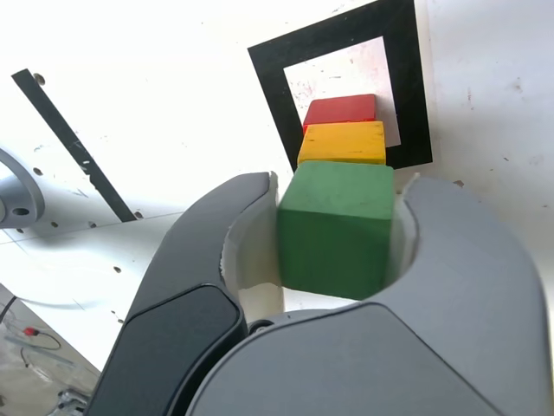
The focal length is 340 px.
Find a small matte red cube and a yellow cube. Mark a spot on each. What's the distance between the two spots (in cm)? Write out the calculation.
Small matte red cube: pixel (352, 108), depth ≈ 19.9 cm
Yellow cube: pixel (333, 142), depth ≈ 16.0 cm
Difference across the image ≈ 3.3 cm
Depth difference = 19.9 − 16.0 = 3.9 cm
Straight-line distance = √(difference across the image² + depth difference²) = √(3.3² + 3.9²) = 5.1 cm
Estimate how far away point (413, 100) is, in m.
0.209
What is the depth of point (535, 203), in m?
0.231
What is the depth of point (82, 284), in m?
0.430
